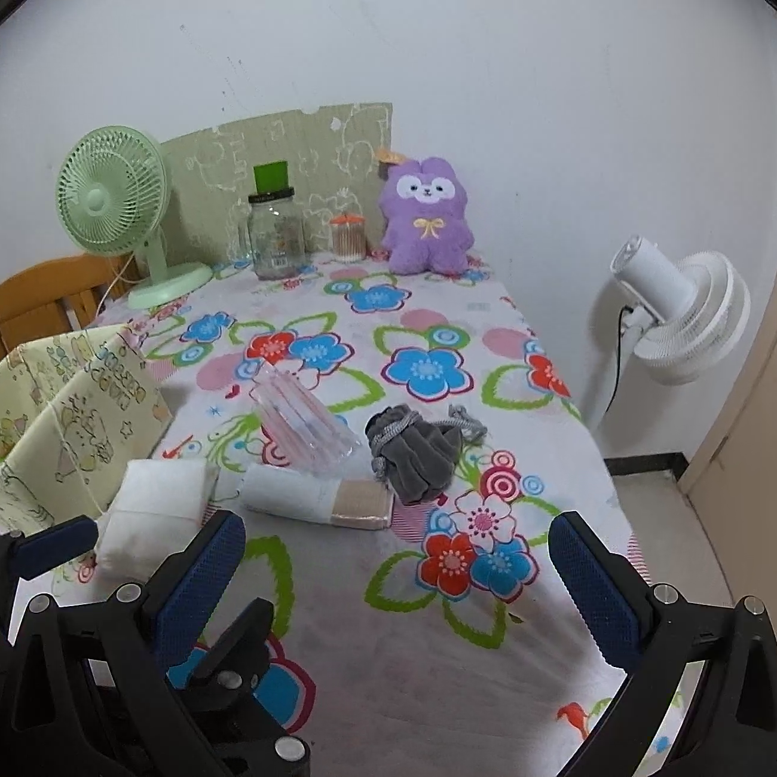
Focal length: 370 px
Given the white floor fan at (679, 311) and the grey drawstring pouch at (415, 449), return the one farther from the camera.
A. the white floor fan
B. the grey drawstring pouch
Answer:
A
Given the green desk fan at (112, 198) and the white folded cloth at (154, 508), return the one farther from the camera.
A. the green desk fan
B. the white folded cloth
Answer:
A
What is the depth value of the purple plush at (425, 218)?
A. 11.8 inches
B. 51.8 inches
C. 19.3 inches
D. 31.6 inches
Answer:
C
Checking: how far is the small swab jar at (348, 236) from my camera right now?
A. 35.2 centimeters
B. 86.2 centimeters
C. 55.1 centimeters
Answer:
C
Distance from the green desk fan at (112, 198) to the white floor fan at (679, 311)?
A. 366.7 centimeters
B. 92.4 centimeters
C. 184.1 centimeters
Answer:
B
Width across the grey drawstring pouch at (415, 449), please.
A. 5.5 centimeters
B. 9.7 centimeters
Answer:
A
